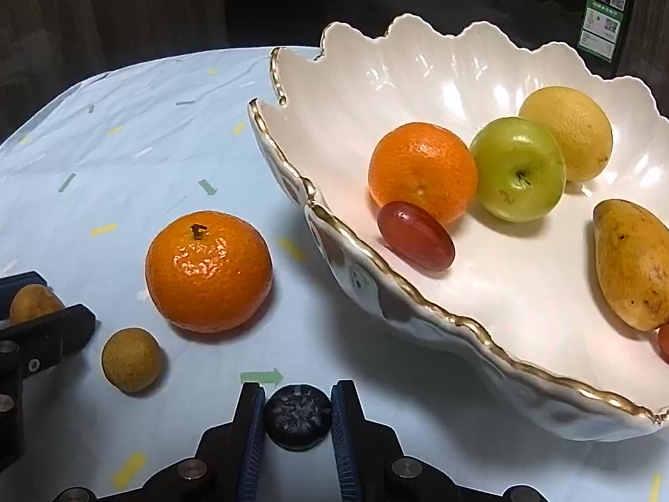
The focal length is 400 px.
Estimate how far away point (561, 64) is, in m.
0.20
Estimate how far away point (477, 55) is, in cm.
21.5
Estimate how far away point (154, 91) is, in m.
0.29
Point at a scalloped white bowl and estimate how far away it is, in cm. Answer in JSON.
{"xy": [515, 304], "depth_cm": 13.8}
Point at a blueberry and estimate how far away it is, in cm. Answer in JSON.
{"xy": [299, 414], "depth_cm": 11.5}
